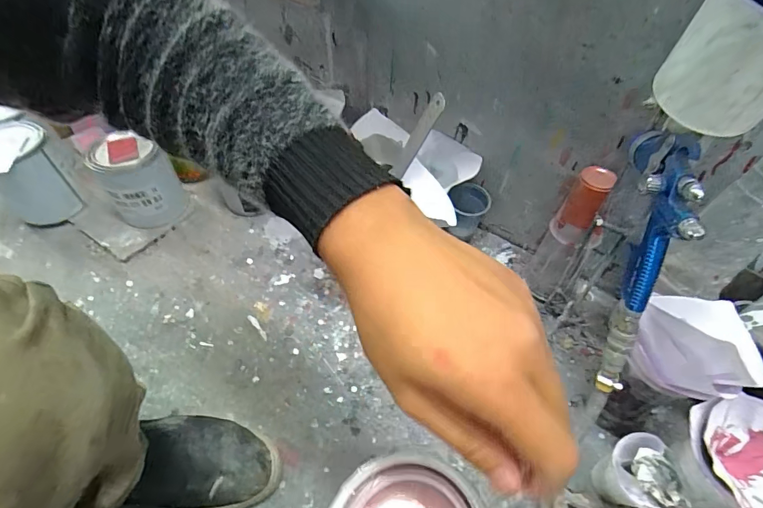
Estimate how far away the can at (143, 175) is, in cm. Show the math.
Edge pixels: (110, 133), (171, 227)
Real size ≈ 18.6 cm
Size in the image = sqrt((171 - 110)^2 + (227 - 133)^2) = 112 px
Focal length ≈ 420 px
Depth = focal length * real size / size in the image = 420 * 18.6 / 112 = 69.8 cm
